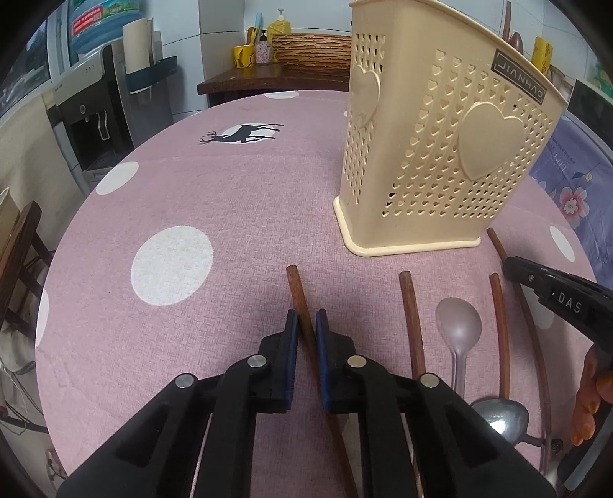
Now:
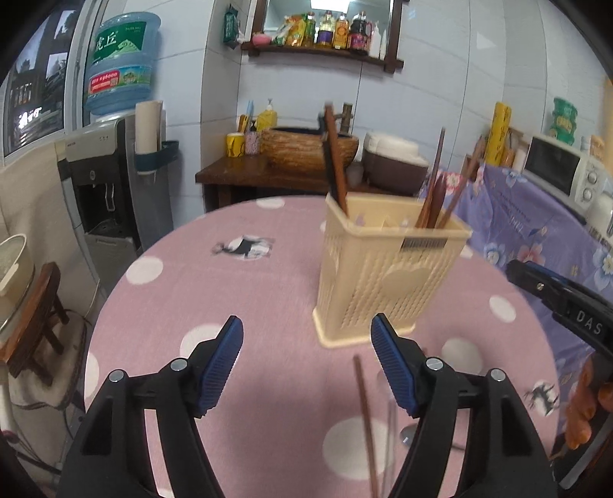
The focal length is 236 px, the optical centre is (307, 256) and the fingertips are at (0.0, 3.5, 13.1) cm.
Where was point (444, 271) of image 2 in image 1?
[538, 145]
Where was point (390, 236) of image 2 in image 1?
[476, 29]
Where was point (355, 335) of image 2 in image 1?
[403, 237]
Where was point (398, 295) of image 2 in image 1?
[478, 169]
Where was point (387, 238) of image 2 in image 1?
[472, 29]
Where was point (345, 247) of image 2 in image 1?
[395, 34]
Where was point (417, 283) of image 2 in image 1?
[506, 153]
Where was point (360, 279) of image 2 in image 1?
[425, 112]
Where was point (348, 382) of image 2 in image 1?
[392, 314]
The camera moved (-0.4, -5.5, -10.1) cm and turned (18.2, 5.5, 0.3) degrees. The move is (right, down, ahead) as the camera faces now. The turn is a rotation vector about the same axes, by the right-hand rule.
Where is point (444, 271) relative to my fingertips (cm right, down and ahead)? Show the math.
Same point in image 1: (538, 145)
Lens distortion: too large to triangulate
Depth by eye ≈ 21.7 cm
Right of the camera ≈ 14.4 cm
Down from the camera ≈ 1.5 cm
From the fingertips = (right, down, depth) - fingertips = (14.4, 1.5, 21.7) - (0.0, 3.5, 13.1) = (14.4, -2.0, 8.6) cm
Between the fingers? no
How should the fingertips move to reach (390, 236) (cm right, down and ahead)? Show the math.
Same point in image 1: (476, 29)
Lens distortion: too large to triangulate
Depth by eye ≈ 17.1 cm
Right of the camera ≈ 6.3 cm
Down from the camera ≈ -1.5 cm
From the fingertips = (right, down, depth) - fingertips = (6.3, -1.5, 17.1) - (0.0, 3.5, 13.1) = (6.3, -5.0, 4.0) cm
Between the fingers? no
